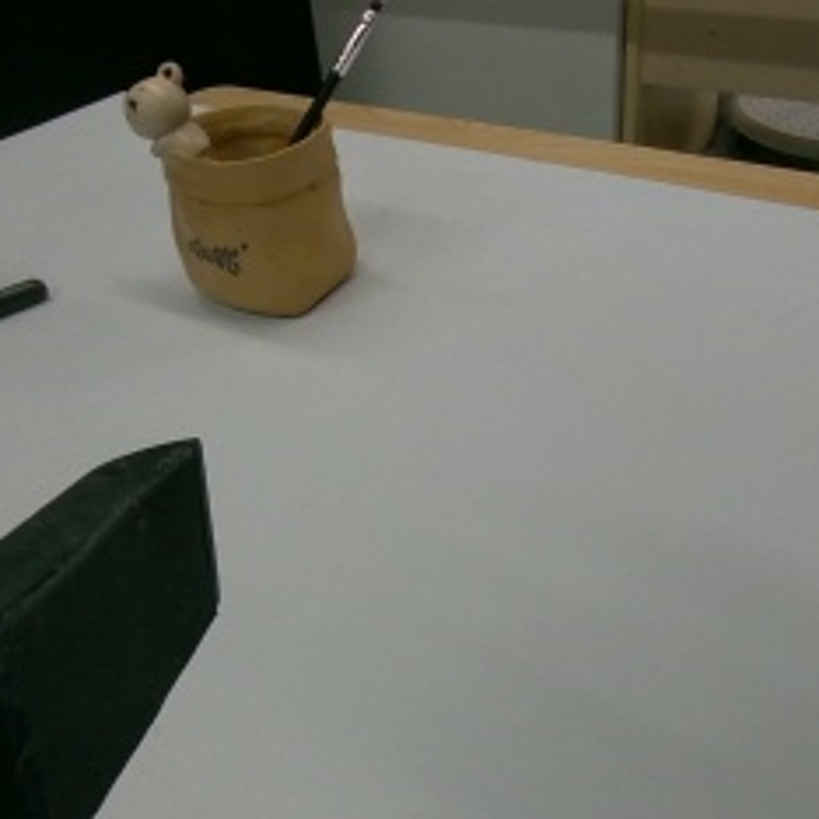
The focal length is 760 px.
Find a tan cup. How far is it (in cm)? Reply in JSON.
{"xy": [264, 236], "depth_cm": 33.2}
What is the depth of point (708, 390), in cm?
29.9
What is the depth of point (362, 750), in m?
0.197
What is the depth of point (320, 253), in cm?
35.1
